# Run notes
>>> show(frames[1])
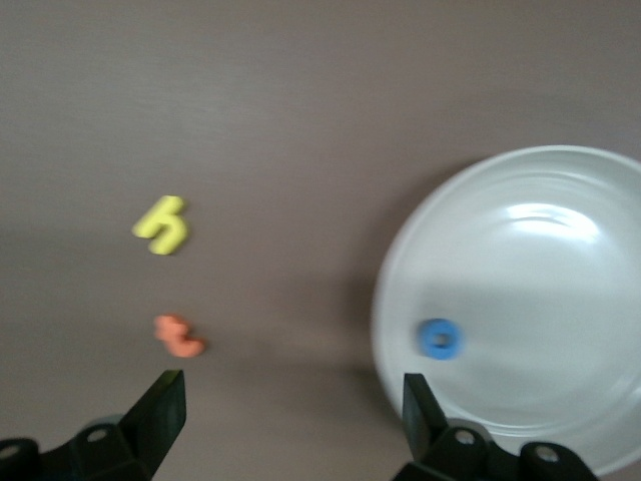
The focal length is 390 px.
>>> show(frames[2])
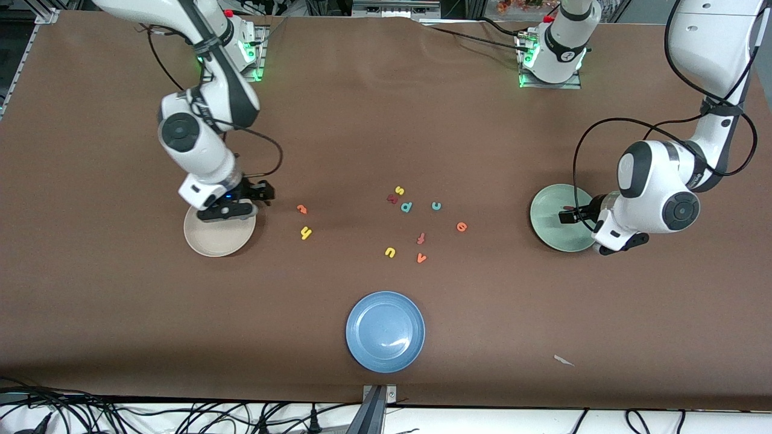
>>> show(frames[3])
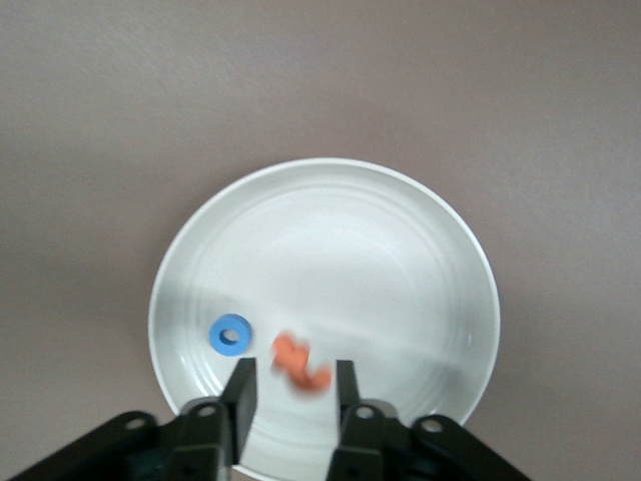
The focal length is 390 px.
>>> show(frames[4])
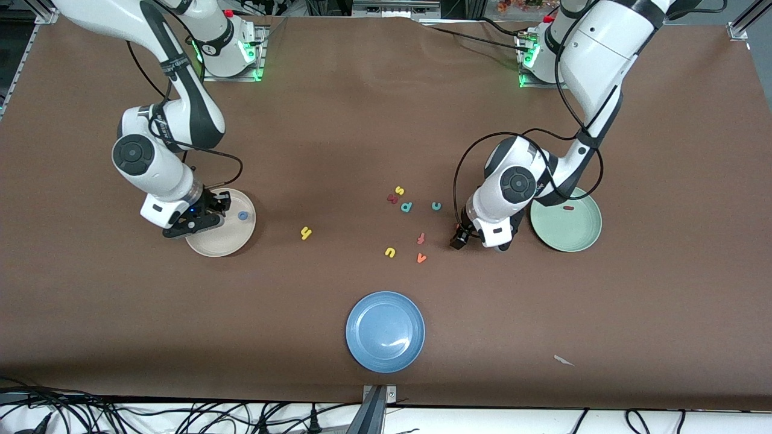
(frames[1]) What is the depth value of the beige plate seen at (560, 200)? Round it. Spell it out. twenty-three centimetres
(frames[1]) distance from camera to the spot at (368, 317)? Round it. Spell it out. twenty-five centimetres
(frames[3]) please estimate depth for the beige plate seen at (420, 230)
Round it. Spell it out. twenty-two centimetres
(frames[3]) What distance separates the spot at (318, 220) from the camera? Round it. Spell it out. twenty-three centimetres
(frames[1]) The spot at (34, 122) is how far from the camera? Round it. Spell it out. twenty-four centimetres
